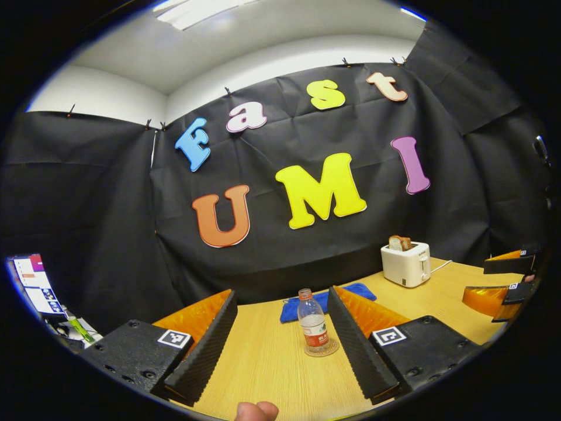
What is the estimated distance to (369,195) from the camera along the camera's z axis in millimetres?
698

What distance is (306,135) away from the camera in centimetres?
79.3

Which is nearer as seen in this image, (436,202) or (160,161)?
(436,202)

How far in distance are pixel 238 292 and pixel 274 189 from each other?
1.772ft

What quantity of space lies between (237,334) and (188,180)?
2.720 feet

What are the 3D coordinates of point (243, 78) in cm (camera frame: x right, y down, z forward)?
(-26.7, -107.7, 100.4)

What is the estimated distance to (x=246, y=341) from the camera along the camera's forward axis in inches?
17.13

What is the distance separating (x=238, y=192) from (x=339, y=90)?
0.82 metres

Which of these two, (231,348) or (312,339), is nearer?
(312,339)

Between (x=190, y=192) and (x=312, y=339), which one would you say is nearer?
(x=312, y=339)

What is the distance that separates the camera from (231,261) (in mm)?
753

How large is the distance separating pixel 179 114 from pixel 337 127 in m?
1.11

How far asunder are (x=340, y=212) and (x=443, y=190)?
1.798 feet

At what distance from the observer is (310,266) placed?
0.71 meters

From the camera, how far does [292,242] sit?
2.406 feet

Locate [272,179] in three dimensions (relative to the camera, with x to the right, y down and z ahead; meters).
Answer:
(-0.037, -0.150, 0.791)

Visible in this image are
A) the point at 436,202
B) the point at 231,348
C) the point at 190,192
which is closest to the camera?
the point at 231,348

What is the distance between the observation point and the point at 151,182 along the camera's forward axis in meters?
0.85

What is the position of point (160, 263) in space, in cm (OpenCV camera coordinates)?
(-59.5, 29.2, 74.9)

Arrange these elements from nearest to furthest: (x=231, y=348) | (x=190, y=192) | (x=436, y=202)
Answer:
1. (x=231, y=348)
2. (x=436, y=202)
3. (x=190, y=192)

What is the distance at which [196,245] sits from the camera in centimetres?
78.7

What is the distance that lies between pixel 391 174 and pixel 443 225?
0.40m

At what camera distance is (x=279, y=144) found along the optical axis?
2.629ft
